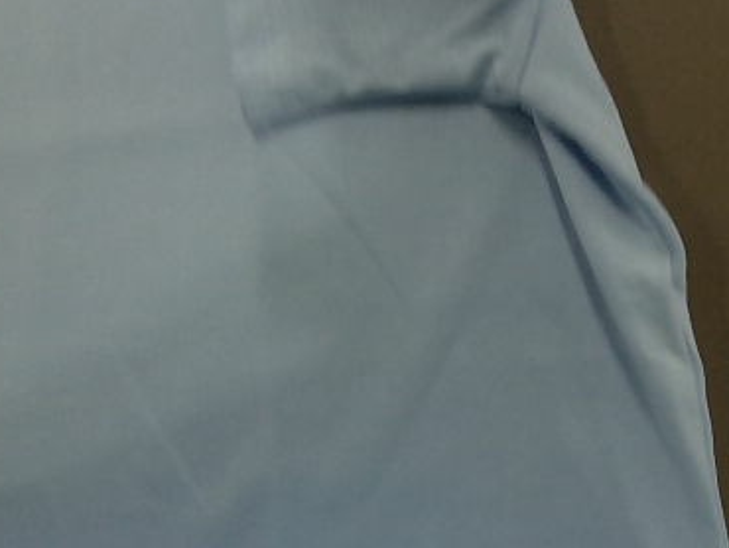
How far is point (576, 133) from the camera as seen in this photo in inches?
10.56

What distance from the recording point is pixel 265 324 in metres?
0.306

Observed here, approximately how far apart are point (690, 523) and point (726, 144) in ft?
0.360

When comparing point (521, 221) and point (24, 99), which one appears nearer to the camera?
point (521, 221)

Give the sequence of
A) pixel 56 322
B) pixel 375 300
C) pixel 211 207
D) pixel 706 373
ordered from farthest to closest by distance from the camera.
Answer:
pixel 56 322 → pixel 211 207 → pixel 375 300 → pixel 706 373

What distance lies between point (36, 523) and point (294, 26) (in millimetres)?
199

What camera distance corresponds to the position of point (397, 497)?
0.290 metres

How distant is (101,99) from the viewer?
1.079ft

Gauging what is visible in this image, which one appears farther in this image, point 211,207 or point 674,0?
point 211,207

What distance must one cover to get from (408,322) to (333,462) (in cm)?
5.3

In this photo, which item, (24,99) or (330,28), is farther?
(24,99)

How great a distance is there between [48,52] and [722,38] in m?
0.231

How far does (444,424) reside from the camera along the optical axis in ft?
0.932

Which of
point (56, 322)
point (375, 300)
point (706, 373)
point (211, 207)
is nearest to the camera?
point (706, 373)

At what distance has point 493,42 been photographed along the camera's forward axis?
0.909 ft

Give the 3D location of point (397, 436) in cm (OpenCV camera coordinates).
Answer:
(1.0, 5.2, 29.0)

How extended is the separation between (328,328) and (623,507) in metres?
0.107

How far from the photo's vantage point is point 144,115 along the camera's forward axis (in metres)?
0.322

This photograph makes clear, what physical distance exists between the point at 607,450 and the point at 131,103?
7.79 inches

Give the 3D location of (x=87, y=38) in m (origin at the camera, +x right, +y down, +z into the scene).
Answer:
(-0.097, -0.083, 0.331)

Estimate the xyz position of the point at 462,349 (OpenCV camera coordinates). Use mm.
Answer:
(30, 24, 281)

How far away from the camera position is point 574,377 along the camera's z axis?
269 millimetres

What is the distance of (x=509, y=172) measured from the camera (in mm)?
276
